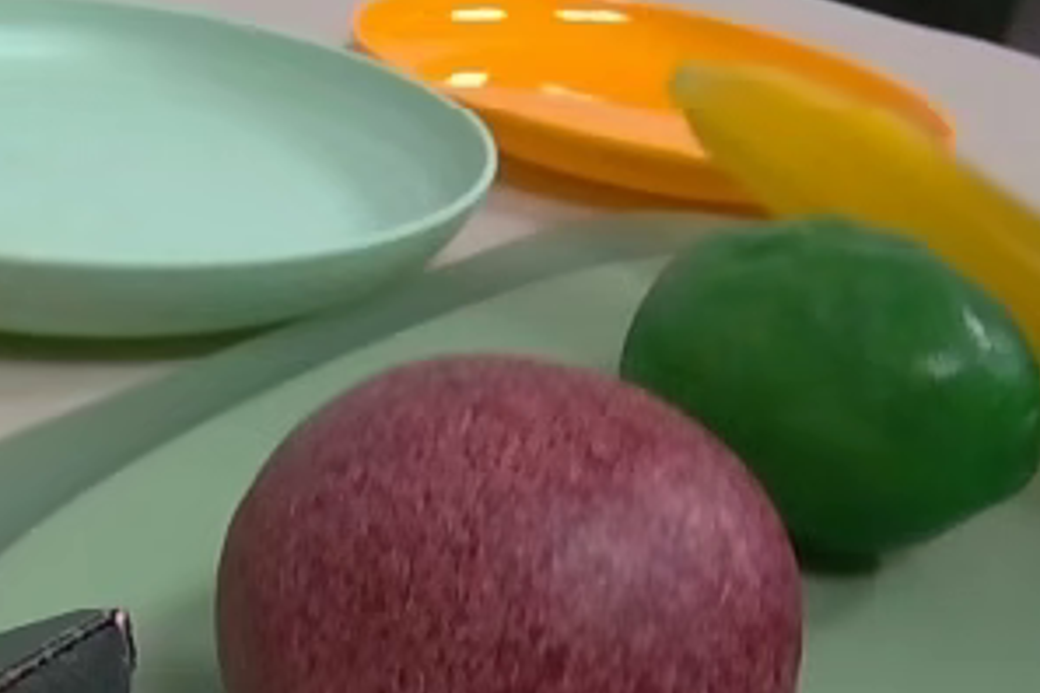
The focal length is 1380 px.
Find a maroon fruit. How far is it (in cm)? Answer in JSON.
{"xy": [505, 589], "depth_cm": 12.5}
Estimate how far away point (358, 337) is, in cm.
27.2
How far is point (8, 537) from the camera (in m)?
0.200
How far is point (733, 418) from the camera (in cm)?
21.1
